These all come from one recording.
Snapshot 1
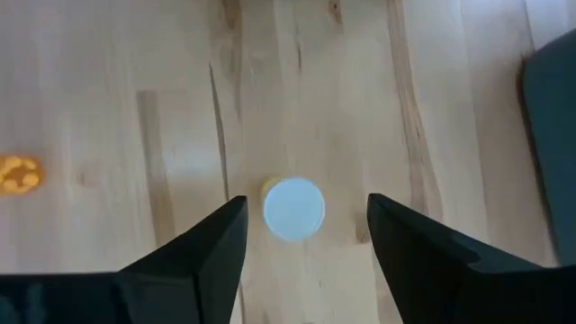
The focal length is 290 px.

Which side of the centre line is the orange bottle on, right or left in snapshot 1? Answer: left
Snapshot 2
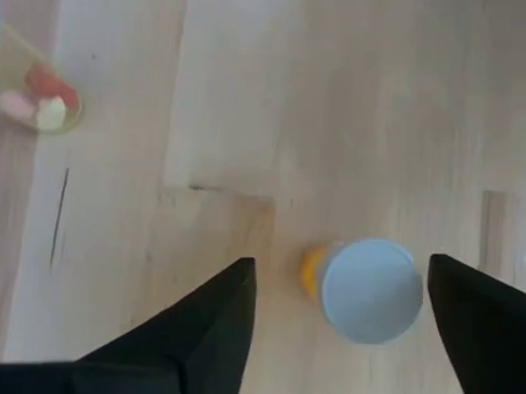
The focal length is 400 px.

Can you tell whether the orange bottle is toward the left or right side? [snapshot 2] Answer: right
